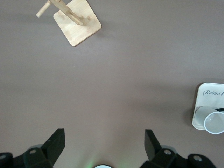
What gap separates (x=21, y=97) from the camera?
2.212 feet

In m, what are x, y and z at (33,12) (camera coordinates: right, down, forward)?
(-0.361, -0.328, 0.605)

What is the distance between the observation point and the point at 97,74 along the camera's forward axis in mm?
630

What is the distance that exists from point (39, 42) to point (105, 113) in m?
0.453

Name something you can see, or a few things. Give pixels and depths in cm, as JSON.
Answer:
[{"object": "cup", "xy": [213, 122], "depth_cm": 58.4}]

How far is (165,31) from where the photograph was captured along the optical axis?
1.902ft

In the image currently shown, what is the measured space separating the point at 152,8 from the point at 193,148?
676 millimetres

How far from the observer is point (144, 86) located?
2.044 ft

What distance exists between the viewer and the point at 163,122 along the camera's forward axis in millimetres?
645

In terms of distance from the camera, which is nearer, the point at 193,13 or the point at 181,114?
the point at 193,13

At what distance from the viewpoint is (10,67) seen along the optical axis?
653 millimetres

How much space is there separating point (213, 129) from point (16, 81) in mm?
923

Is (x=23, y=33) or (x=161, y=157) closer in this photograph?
(x=161, y=157)

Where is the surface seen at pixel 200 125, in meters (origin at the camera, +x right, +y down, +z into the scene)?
(0.407, 0.183, 0.621)

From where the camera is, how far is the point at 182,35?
0.577 meters

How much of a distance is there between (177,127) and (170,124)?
0.115 feet

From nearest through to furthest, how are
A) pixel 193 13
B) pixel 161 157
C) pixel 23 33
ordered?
pixel 161 157
pixel 193 13
pixel 23 33

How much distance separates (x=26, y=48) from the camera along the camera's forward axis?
63.3 centimetres
